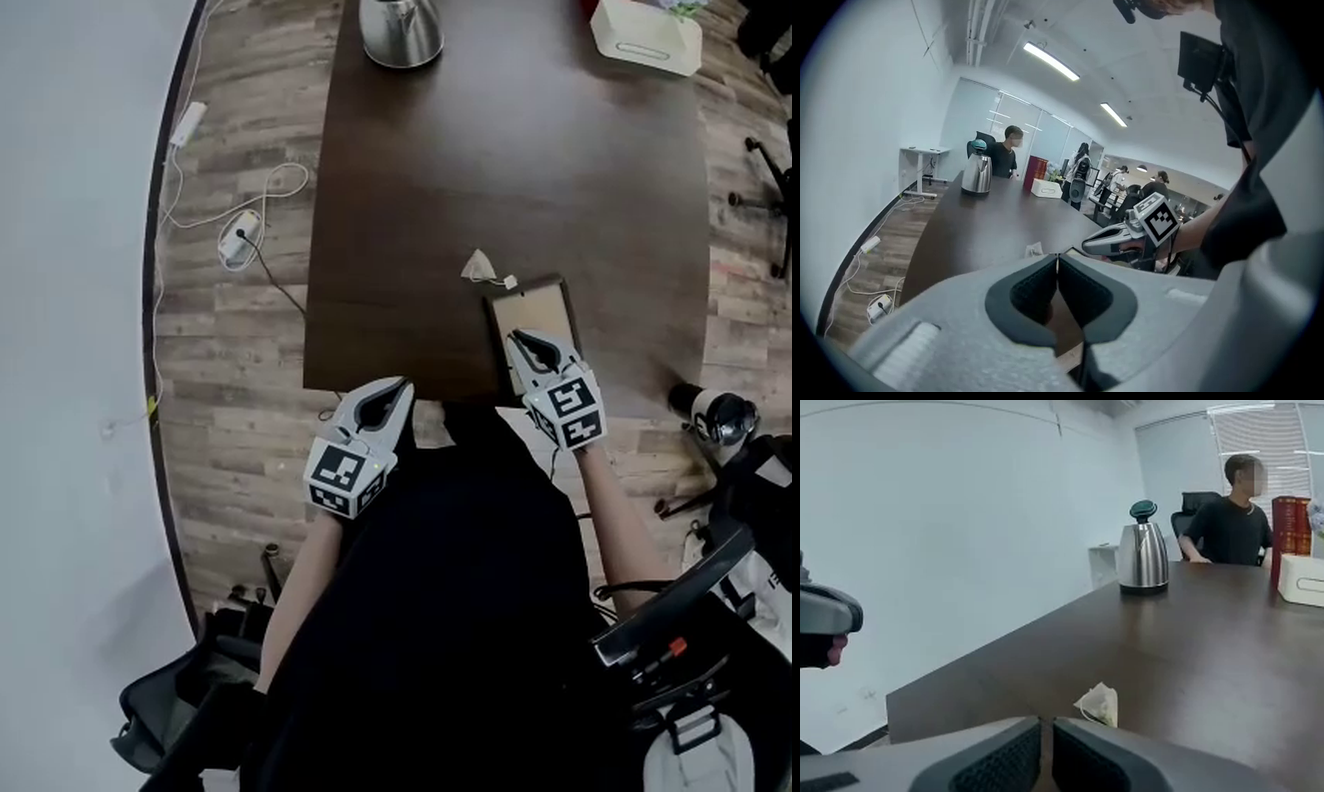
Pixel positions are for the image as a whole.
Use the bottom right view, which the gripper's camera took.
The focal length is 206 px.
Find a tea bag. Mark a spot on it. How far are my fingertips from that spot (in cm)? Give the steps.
Where the fingertips would meet: at (1035, 714), depth: about 10.7 cm
Tea bag: at (1097, 703), depth: about 23.8 cm
Forward = object depth - fingertip depth = 23.8 - 10.7 = 13.1 cm
Right of the fingertips: about 6.7 cm
Down from the fingertips: about 5.2 cm
Distance = sqrt(forward^2 + right^2 + down^2) = sqrt(13.1^2 + 6.7^2 + 5.2^2) = 15.6 cm
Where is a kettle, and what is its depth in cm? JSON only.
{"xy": [1144, 559], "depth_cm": 53.9}
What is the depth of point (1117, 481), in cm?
238.7
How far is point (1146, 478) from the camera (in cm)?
243.5
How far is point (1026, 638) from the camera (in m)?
0.47
